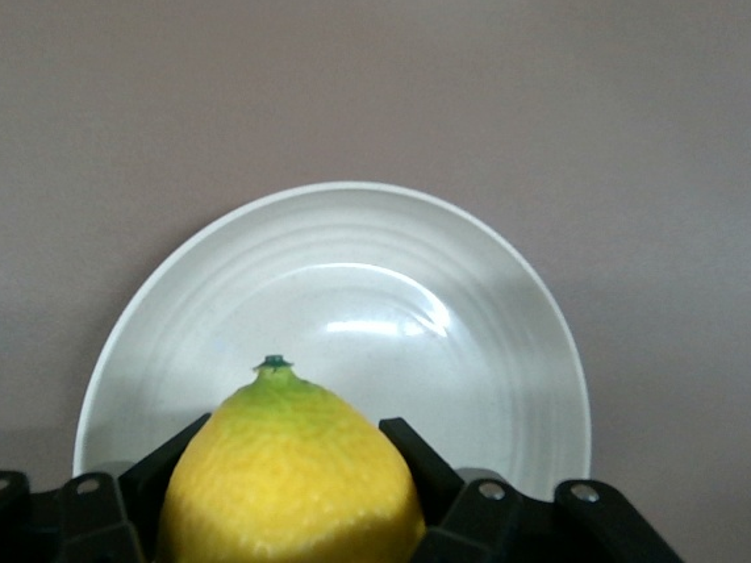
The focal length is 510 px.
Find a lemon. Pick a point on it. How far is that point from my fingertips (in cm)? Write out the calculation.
Where the fingertips would meet: pixel (304, 445), depth ≈ 16.4 cm
Lemon: pixel (287, 478), depth ≈ 10.1 cm
Ahead = object depth - fingertip depth = 10.1 - 16.4 = -6.3 cm
Right of the fingertips ≈ 0.0 cm
Down from the fingertips ≈ -1.8 cm
Total distance = sqrt(ahead^2 + right^2 + down^2) = sqrt((-6.3)^2 + 0.0^2 + (-1.8)^2) = 6.6 cm
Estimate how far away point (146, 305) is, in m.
0.170
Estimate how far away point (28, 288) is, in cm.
18.3
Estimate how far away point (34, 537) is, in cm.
9.7
